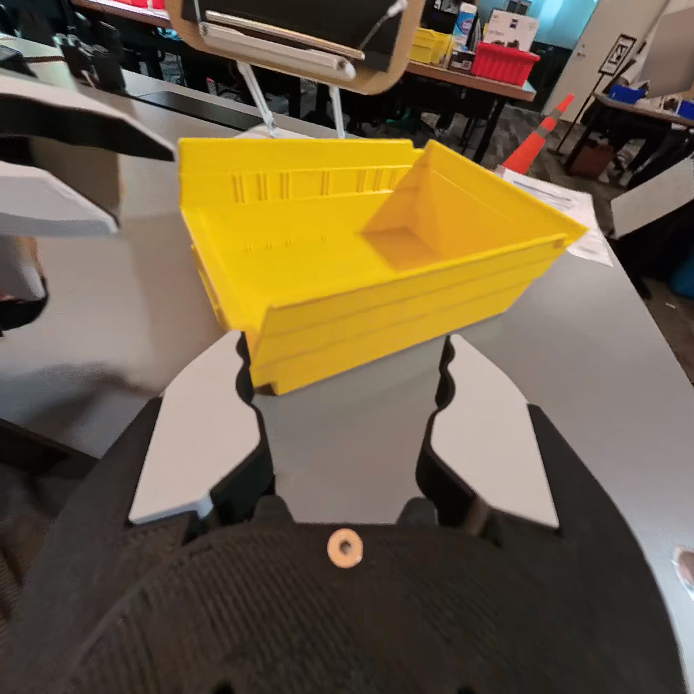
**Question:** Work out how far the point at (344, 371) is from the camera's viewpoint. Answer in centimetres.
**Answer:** 22.8

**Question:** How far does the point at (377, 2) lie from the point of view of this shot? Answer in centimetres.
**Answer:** 34.7

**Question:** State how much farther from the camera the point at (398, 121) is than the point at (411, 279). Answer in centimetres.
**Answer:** 308.5

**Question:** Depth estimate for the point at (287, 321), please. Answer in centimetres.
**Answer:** 14.8

